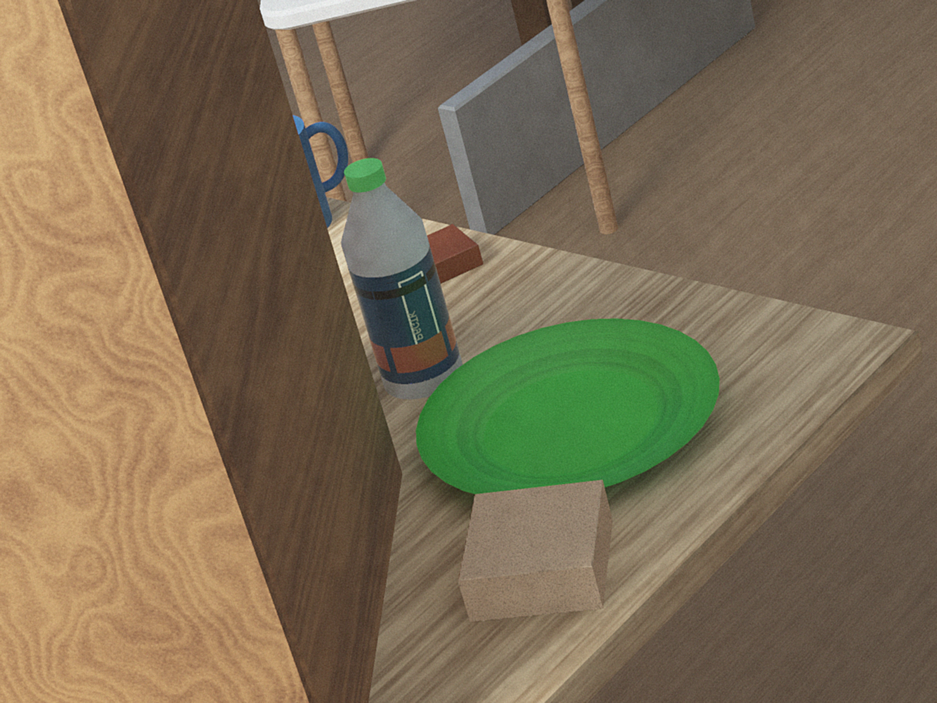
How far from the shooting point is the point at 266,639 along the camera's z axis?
4.328ft

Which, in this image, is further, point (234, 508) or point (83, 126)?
point (234, 508)

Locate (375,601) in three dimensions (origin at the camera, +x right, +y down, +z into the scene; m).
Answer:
(-0.065, 0.174, 1.538)

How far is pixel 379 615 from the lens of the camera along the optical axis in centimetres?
154.5

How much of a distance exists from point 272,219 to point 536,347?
393 millimetres

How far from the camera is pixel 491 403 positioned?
1.732 meters

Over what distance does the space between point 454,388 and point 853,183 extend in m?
1.626

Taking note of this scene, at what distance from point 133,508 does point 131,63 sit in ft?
0.849

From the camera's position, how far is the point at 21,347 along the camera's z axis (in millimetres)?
1215

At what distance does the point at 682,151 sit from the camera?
11.299ft

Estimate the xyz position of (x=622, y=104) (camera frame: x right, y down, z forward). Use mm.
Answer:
(246, -394, 3521)

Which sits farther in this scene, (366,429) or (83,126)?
(366,429)

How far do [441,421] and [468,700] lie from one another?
0.312m

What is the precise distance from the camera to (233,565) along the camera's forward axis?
1290 millimetres

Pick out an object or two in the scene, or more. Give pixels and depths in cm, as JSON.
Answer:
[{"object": "box", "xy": [536, 551], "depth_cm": 150.6}, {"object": "plate", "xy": [568, 406], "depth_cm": 170.7}]

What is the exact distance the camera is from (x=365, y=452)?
62.17 inches

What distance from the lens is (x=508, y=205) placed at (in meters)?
3.365

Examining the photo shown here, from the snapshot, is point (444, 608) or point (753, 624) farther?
point (753, 624)
